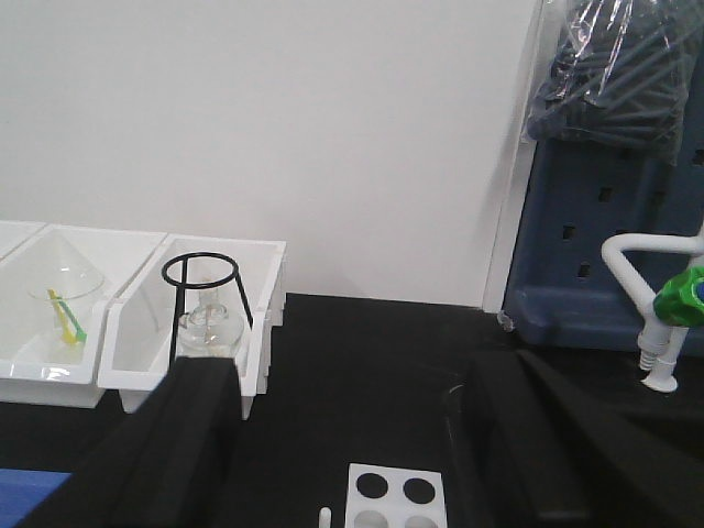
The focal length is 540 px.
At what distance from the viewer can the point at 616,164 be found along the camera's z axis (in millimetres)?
694

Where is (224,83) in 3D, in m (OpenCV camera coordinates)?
(-0.160, -0.210, 0.698)

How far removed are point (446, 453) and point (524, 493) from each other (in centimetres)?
51.6

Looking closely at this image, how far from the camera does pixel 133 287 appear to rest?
0.589 metres

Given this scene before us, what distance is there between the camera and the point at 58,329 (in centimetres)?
63.3

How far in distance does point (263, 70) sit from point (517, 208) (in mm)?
380

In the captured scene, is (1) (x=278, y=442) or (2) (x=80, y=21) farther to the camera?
(2) (x=80, y=21)

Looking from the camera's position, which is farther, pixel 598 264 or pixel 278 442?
pixel 598 264

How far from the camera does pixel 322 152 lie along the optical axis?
0.731m

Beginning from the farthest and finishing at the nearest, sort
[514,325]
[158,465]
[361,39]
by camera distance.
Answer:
[514,325]
[361,39]
[158,465]

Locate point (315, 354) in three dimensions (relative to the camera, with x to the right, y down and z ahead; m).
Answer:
(-0.045, 0.135, 0.689)

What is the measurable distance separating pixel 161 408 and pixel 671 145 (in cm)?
67.5

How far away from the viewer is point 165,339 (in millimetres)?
676

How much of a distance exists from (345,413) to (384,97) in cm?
39.0

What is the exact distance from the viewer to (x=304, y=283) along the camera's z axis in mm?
818

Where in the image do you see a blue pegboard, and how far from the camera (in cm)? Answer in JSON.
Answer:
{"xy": [581, 228], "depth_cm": 73.4}

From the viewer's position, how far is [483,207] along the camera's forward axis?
29.79 inches

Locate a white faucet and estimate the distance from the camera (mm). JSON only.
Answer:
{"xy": [648, 297], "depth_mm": 483}

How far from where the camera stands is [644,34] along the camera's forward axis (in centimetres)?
58.8
